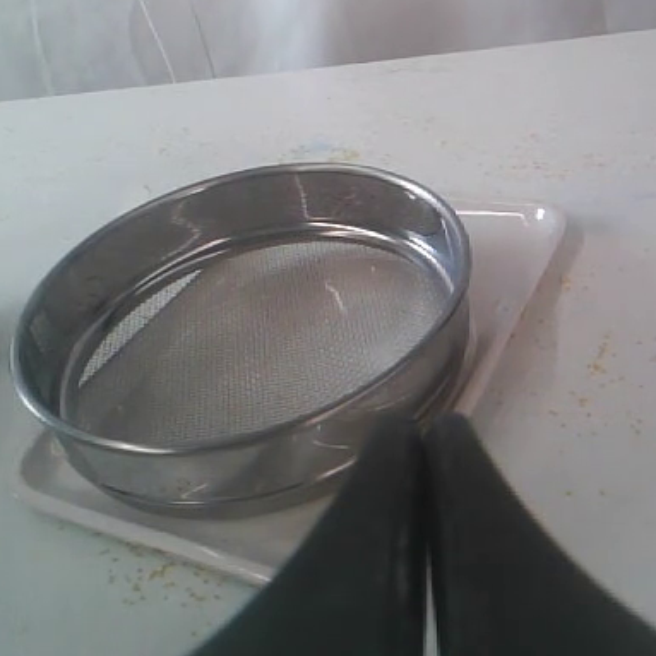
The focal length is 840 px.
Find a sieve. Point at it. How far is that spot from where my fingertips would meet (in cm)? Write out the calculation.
Where the fingertips would meet: pixel (418, 491), depth ≈ 12.0 cm
Sieve: pixel (213, 353), depth ≈ 42.4 cm
Forward = object depth - fingertip depth = 42.4 - 12.0 = 30.4 cm
Right of the fingertips ≈ -9.9 cm
Down from the fingertips ≈ 1.6 cm
Total distance = sqrt(forward^2 + right^2 + down^2) = sqrt(30.4^2 + (-9.9)^2 + 1.6^2) = 32.0 cm
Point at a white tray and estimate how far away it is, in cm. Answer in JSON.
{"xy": [514, 237], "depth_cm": 46.5}
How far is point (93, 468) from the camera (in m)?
0.333
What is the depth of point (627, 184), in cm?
49.5
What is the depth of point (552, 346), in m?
0.389
